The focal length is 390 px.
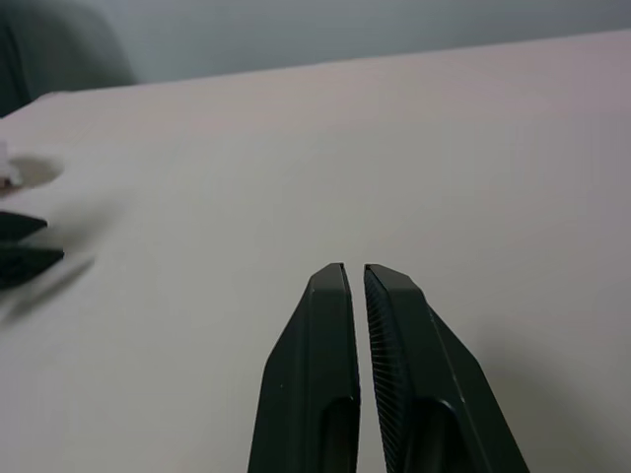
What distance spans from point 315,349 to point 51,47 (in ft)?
3.435

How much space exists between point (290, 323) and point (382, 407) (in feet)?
0.075

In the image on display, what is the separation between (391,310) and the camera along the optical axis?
0.235 ft

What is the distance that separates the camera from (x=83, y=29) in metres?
0.813

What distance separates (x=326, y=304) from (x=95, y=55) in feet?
3.223

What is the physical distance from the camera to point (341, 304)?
0.239ft

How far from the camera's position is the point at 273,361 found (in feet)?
0.219

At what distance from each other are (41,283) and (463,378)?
27.0cm

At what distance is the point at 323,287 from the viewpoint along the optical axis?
0.078 meters

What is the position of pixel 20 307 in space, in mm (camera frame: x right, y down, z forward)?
(-177, 44, 234)

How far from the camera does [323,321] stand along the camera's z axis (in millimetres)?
69

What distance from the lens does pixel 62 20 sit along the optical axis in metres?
0.809

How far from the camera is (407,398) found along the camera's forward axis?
60 mm

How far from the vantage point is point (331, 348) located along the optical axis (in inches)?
2.53

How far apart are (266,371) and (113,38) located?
961mm

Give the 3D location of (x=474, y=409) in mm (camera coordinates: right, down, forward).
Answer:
(25, 26, 59)

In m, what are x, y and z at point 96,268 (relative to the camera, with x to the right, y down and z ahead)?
(-0.137, 0.021, 0.247)

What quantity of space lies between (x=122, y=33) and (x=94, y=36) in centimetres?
6.7
